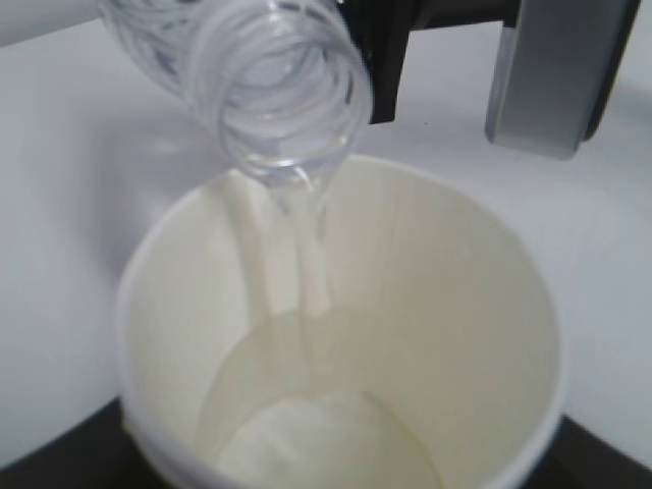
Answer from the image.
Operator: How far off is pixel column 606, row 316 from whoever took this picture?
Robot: 0.23 m.
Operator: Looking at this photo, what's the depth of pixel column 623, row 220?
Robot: 0.27 m.
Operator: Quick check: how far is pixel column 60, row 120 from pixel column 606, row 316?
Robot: 0.32 m.
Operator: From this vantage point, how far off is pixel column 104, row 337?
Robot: 0.20 m.
